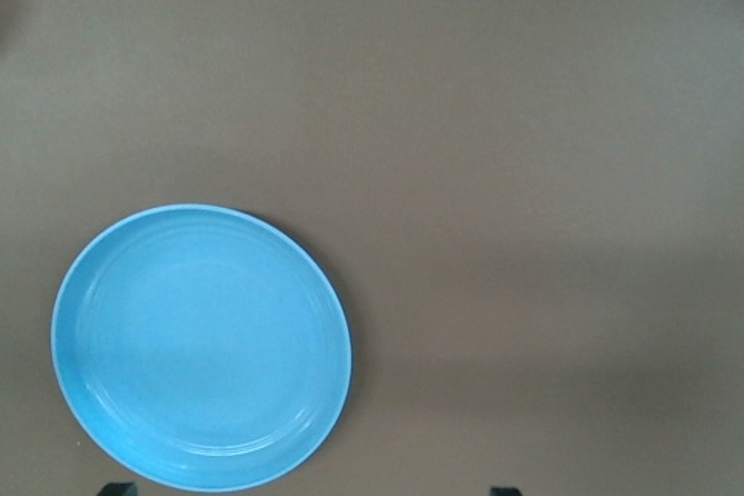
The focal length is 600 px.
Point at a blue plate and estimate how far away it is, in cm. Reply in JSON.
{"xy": [202, 342], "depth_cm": 41.2}
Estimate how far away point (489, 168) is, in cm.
38.0
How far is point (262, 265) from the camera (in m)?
0.397
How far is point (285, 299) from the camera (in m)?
0.402
